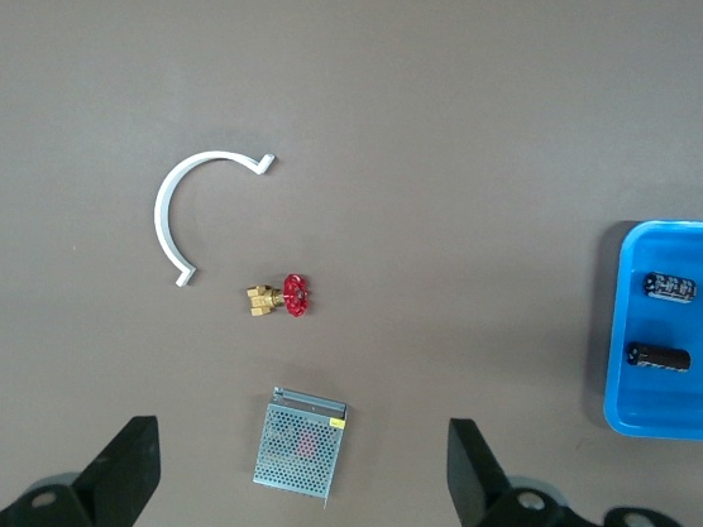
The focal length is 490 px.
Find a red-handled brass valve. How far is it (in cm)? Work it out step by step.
Pixel: (267, 298)
Edge pixels: (248, 295), (307, 295)
Size in pixels = 307 - 248 = 59 px
Real size ≈ 7.5 cm
Distance = focal length × real size / size in pixels = 490 × 7.5 / 59 = 62.3 cm
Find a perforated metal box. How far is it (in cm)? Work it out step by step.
Pixel: (302, 429)
Edge pixels: (288, 489), (311, 396)
Size in pixels = √((311 - 288)² + (489 - 396)²) = 96 px
Real size ≈ 12.4 cm
Distance = focal length × real size / size in pixels = 490 × 12.4 / 96 = 63.3 cm
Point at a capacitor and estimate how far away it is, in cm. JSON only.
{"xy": [642, 355], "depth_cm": 58.2}
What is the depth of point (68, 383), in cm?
66.5
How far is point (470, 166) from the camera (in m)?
0.595
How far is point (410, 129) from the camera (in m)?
0.595
